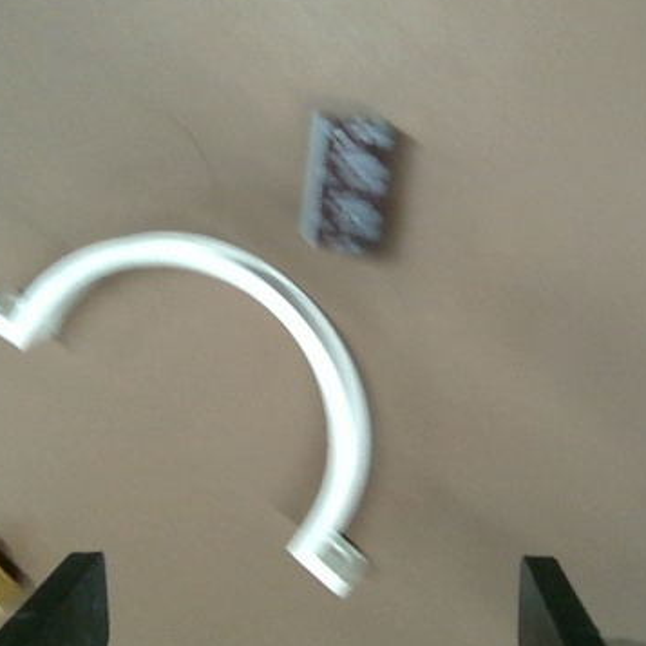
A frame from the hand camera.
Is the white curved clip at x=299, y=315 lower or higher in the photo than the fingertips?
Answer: Higher.
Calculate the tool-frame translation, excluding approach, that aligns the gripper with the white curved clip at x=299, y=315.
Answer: Left: 12 millimeters, up: 57 millimeters.
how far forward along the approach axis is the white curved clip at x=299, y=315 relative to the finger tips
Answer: Approx. 110 millimeters.
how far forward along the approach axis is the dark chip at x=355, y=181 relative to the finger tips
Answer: Approx. 93 millimeters.
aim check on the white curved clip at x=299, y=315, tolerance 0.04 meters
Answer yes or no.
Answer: no
